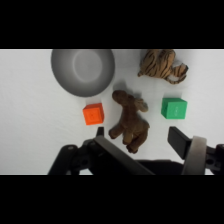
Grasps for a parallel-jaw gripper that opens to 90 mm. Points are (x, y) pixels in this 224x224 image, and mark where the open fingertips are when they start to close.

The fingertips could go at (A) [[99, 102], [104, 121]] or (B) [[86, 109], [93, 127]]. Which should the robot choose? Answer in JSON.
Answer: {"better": "A", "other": "finger_hits_object"}

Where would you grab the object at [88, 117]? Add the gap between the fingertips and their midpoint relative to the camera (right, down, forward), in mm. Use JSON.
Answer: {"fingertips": [[90, 101], [96, 124]], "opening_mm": 86, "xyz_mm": [-64, 0, 410]}

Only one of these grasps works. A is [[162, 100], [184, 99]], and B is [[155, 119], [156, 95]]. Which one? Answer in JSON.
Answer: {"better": "A", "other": "misses"}

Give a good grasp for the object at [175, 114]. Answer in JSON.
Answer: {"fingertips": [[168, 120], [176, 94]]}

